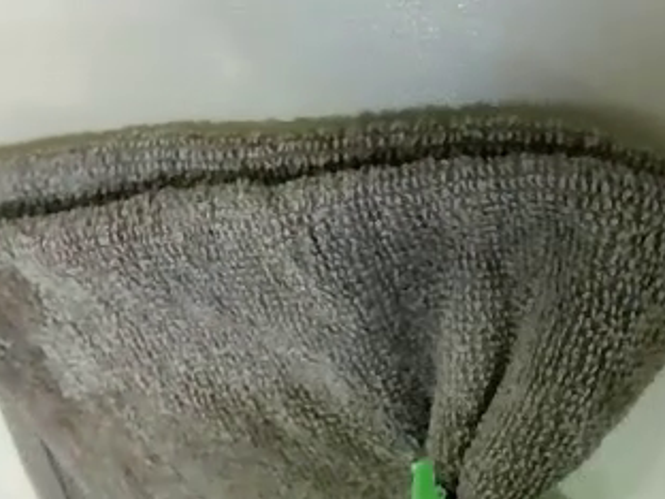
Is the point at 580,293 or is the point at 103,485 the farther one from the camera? The point at 103,485.
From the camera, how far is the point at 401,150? 12.0 centimetres.
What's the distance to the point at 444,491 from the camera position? 12.9 centimetres.
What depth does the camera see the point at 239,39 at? 12.4 centimetres.
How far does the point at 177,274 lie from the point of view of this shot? 13.2 centimetres.
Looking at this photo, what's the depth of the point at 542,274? 11.6 centimetres.
